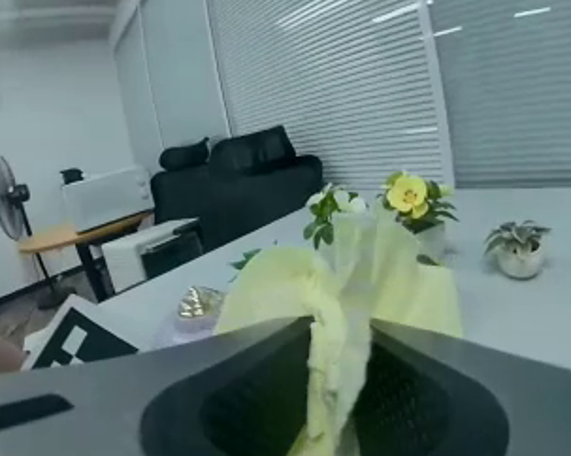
Tell me the distance between the camera and the spot at <65, 140>.
2.753 m.

Please give distance of the yellow cloth @ <328, 357> from the spot at <212, 10>.
About 1.738 m.

Of the yellow cloth @ <328, 357> and the spot at <372, 70>, which sits deeper in the scene?
The spot at <372, 70>, I'd say.

Work out how far the spot at <146, 121> is from the camera's viewpoint.
2.509 m from the camera.

